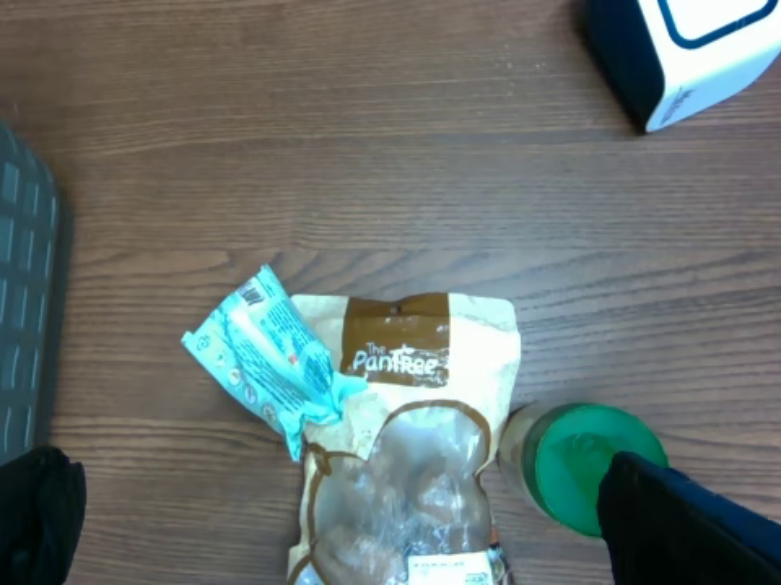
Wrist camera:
If the snack pouch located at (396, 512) stays put and the teal packet located at (254, 346) is nudged sideways toward it, is the teal packet located at (254, 346) nudged right or left? Format: JSON
Answer: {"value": "right"}
Sweeping a vertical line from the image's left edge toward its right, would it reach the teal packet located at (254, 346) before the snack pouch? Format: JSON
Answer: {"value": "yes"}
